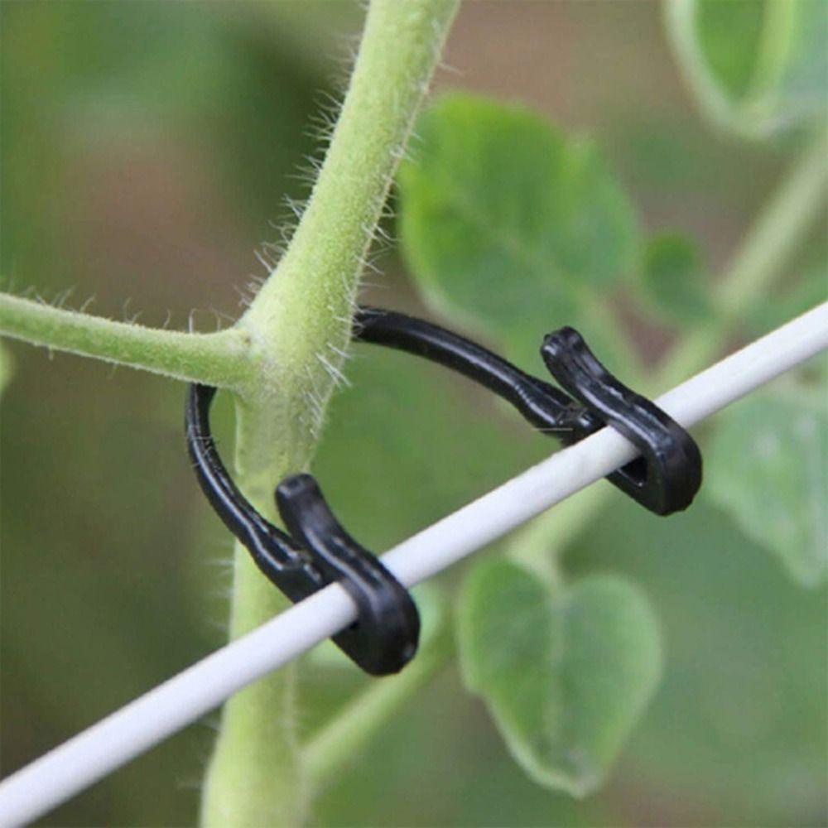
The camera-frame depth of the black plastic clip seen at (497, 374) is 19.4 cm.
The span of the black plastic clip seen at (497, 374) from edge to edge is 3.6 cm.
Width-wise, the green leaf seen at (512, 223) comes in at 2.8 cm.
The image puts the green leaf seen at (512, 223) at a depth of 27.4 cm.
